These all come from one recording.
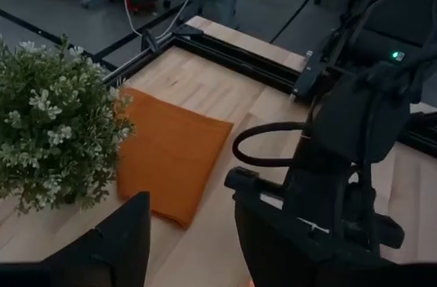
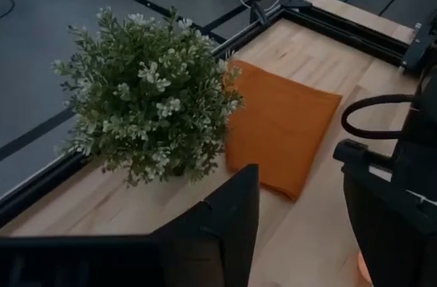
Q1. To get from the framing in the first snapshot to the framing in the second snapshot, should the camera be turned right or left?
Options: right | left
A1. left

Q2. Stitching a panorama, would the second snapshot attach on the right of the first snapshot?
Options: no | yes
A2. no

